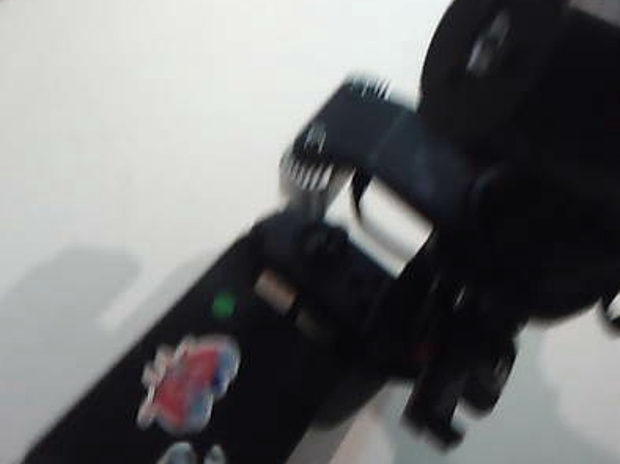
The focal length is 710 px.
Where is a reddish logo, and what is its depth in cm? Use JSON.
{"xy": [191, 381], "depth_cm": 30.8}
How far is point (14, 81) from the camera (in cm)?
38.6
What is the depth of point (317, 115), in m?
0.288
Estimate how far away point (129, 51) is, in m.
0.421
